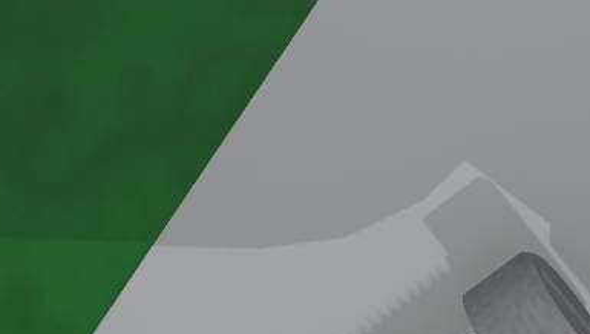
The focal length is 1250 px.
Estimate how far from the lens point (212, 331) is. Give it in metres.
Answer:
The scene depth at point (212, 331) is 0.130 m.
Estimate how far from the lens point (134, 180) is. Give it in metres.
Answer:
The scene depth at point (134, 180) is 0.127 m.
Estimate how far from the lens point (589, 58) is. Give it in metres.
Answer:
The scene depth at point (589, 58) is 0.118 m.
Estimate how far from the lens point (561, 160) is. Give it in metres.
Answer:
The scene depth at point (561, 160) is 0.121 m.
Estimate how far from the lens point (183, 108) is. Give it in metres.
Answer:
The scene depth at point (183, 108) is 0.125 m.
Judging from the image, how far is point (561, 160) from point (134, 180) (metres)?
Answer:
distance from point (561, 160) to point (134, 180) is roughly 0.043 m
